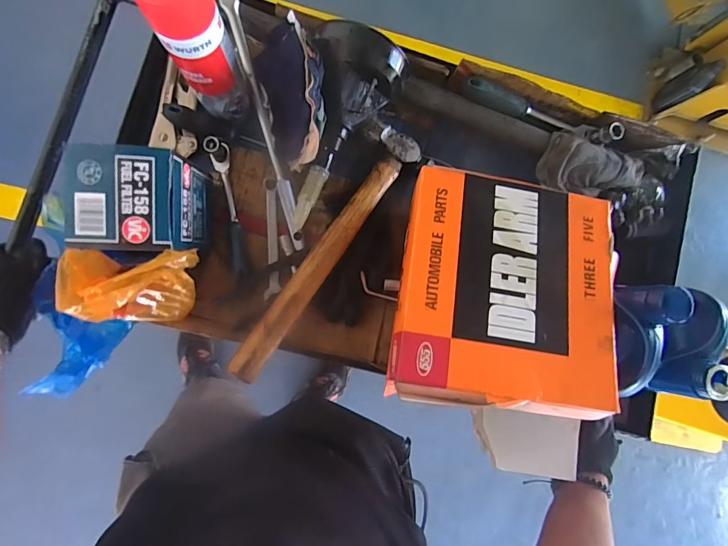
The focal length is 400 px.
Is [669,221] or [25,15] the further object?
[25,15]

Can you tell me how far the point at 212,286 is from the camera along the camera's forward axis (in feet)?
1.785

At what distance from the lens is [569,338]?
0.406m

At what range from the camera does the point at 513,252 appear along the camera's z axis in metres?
0.423

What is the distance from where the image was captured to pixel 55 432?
1.223m

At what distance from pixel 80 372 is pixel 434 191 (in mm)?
448

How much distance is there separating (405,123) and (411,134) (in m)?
0.019

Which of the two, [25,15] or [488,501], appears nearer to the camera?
[488,501]

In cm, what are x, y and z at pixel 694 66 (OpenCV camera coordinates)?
(117.2, -73.5, 143.4)

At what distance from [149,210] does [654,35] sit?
1.888m

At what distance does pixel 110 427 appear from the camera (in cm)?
128.9

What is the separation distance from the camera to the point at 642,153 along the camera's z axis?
64.6cm

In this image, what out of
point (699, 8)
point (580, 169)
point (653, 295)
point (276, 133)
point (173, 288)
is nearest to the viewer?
point (653, 295)

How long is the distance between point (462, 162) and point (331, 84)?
23.3 cm

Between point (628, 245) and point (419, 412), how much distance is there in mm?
978

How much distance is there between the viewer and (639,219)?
613 millimetres

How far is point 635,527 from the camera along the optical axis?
5.075ft

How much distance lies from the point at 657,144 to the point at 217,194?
660 mm

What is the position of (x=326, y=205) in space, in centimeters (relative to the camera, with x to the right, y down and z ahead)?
(-5.3, -9.6, 57.6)

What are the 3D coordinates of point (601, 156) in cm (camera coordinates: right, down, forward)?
(34.9, -17.1, 59.3)

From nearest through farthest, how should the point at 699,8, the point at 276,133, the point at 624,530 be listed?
the point at 276,133, the point at 699,8, the point at 624,530

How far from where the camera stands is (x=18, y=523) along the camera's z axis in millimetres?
1162

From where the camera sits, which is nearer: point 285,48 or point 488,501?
point 285,48
